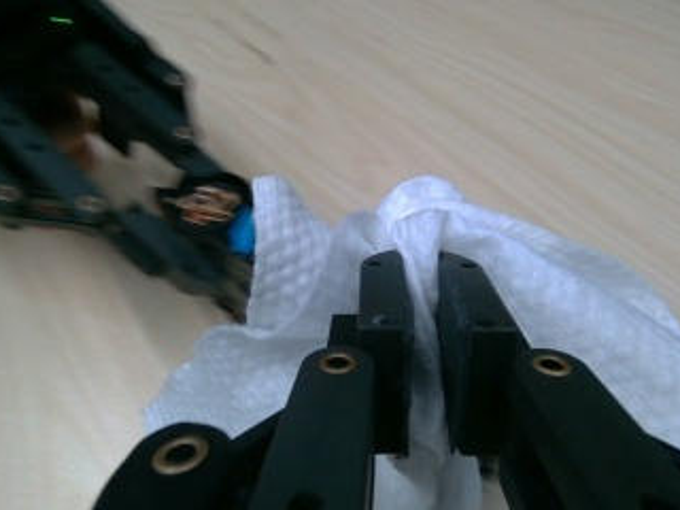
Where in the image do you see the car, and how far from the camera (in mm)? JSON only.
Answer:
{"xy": [224, 217], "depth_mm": 152}

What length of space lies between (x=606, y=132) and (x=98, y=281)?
283mm

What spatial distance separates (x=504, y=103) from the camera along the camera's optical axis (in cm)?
28.7

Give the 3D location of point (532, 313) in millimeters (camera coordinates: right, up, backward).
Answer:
(46, -14, -107)

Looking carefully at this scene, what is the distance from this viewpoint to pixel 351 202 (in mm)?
239

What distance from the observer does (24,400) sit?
7.20 inches

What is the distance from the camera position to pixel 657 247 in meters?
0.206

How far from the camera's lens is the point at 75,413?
0.586 ft

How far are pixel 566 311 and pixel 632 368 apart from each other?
0.018m

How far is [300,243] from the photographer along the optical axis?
11.8 cm

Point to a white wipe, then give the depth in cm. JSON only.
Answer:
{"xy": [570, 309], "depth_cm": 10.6}

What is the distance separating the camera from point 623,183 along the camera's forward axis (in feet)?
0.770

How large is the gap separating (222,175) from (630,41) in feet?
1.095

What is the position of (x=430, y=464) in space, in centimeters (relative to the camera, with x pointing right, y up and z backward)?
(1.7, -3.9, -8.6)

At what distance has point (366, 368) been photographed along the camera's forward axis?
6.6cm

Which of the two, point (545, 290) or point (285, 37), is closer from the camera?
point (545, 290)

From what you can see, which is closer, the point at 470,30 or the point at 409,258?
the point at 409,258

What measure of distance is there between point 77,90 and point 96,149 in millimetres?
112

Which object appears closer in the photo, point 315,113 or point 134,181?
point 134,181
